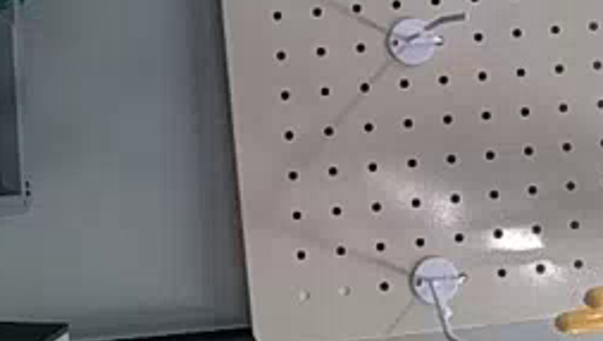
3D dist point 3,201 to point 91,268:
0.15 m
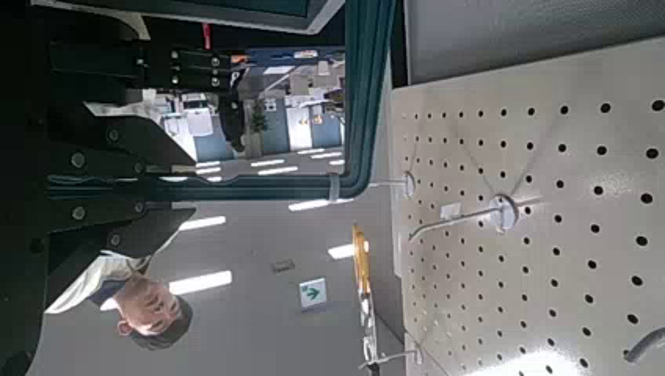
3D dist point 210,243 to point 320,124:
3.39 m
